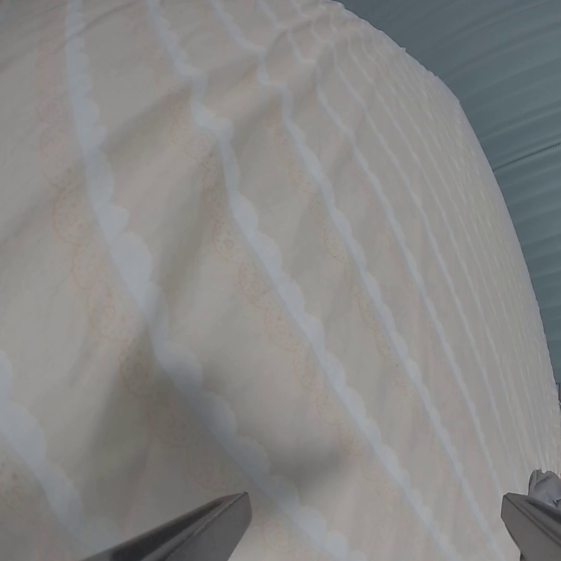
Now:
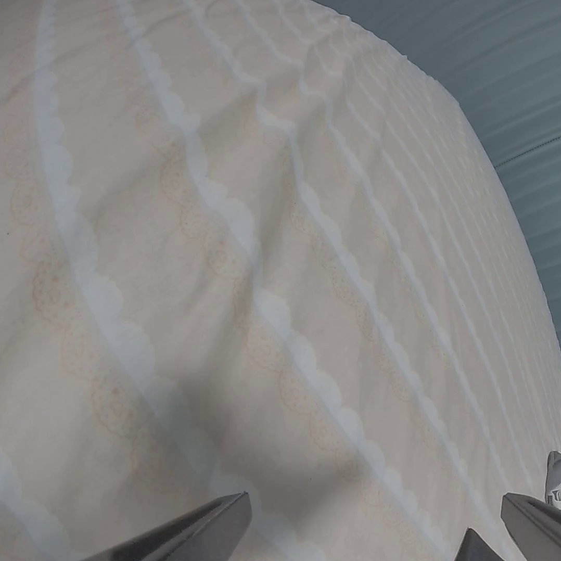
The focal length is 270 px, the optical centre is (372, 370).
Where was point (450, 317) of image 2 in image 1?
[423, 344]
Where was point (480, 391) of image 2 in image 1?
[454, 424]
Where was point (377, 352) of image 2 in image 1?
[321, 400]
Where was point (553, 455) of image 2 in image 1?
[536, 474]
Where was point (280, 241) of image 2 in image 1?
[197, 273]
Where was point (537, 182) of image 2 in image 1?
[536, 188]
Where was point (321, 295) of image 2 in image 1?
[247, 338]
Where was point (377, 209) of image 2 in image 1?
[338, 220]
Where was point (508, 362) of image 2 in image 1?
[491, 385]
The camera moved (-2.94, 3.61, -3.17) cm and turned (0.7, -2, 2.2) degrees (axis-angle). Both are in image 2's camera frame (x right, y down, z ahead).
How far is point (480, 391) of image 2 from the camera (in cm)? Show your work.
Match in image 1: (454, 424)
Lens distortion: small
With the camera's turn undone = (454, 424) rotated by (-0.7, 2, -2.2) degrees = (467, 425)
Parallax in y = 425 - 391 = 34 px
Pixels from centre = 425 - 370 = 55 px
Depth = (focal length · move down - pixels from centre · move ahead) / parallax = (270 · 3.61 - 55 · (-3.17)) / 34 = (974.7 - (-174.35)) / 34 = 1149.05 / 34 = 33.8 cm
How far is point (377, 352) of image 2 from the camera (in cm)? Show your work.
Match in image 1: (321, 400)
Lens distortion: small
With the camera's turn undone = (321, 400) rotated by (-0.7, 2, -2.2) degrees = (332, 405)
Parallax in y = 405 - 352 = 53 px
Pixels from centre = 405 - 370 = 35 px
Depth = (focal length · move down - pixels from centre · move ahead) / parallax = (270 · 3.61 - 35 · (-3.17)) / 53 = (974.7 - (-110.95)) / 53 = 1085.65 / 53 = 20.5 cm
